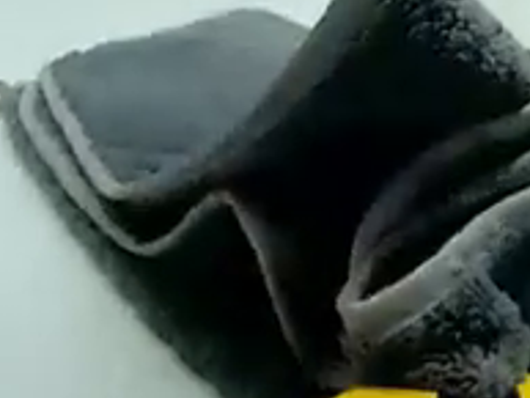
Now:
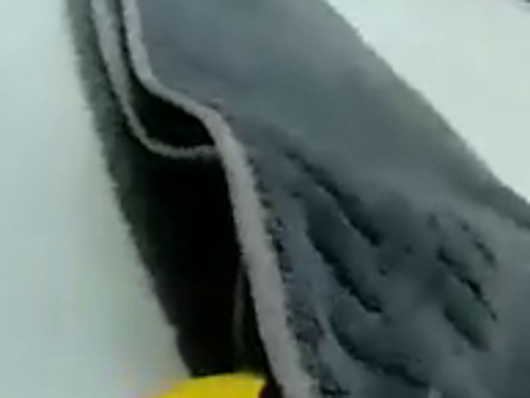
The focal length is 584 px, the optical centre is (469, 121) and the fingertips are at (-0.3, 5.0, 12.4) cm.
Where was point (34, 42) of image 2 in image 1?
out of view
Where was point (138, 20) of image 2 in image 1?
[82, 131]
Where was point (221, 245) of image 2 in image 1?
[259, 304]
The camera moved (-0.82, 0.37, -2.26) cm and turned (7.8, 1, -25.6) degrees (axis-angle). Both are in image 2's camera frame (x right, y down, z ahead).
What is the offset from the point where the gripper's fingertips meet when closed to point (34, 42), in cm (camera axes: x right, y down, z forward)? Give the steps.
In image 1: out of view, so can't triangulate
Estimated depth ~ 19.0 cm
Right of the camera ~ -17.9 cm
Down from the camera ~ -3.2 cm
Offset = (right, down, depth) - fingertips = (-17.9, -3.2, 19.0) - (-0.3, 5.0, 12.4) = (-17.6, -8.2, 6.6) cm
Between the fingers? no
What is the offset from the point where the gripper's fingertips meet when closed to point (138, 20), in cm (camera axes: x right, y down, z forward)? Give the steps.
In image 1: (82, 131)
Lens distortion: too large to triangulate
Estimated depth ~ 21.5 cm
Right of the camera ~ -13.9 cm
Down from the camera ~ -4.2 cm
Offset = (right, down, depth) - fingertips = (-13.9, -4.2, 21.5) - (-0.3, 5.0, 12.4) = (-13.6, -9.2, 9.1) cm
Between the fingers? no
